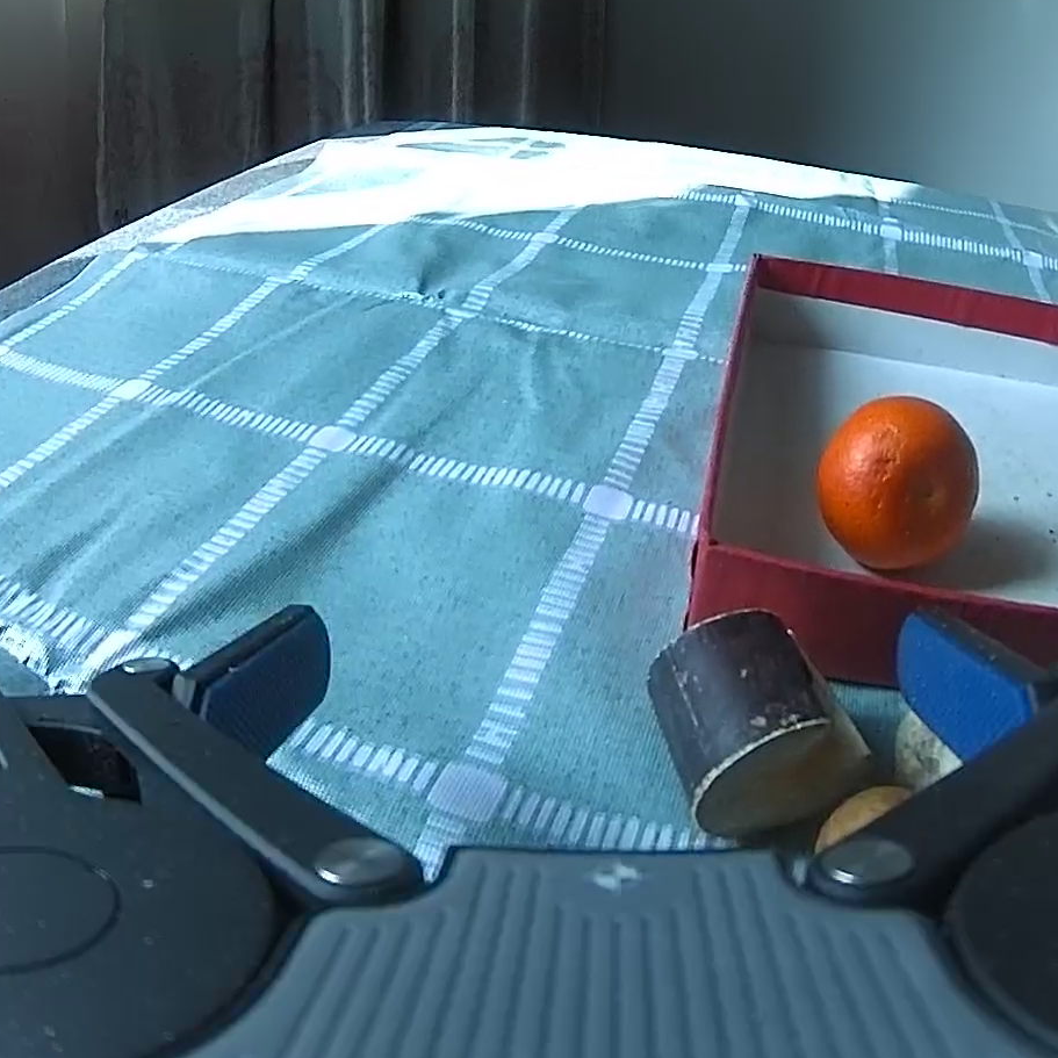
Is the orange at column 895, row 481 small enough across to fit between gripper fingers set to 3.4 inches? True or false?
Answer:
true
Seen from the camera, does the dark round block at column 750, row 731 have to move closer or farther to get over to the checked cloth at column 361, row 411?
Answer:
farther
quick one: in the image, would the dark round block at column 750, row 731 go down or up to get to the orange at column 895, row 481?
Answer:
up
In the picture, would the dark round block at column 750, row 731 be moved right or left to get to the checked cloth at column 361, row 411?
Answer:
left
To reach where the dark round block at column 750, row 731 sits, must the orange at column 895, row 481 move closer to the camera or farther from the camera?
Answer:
closer
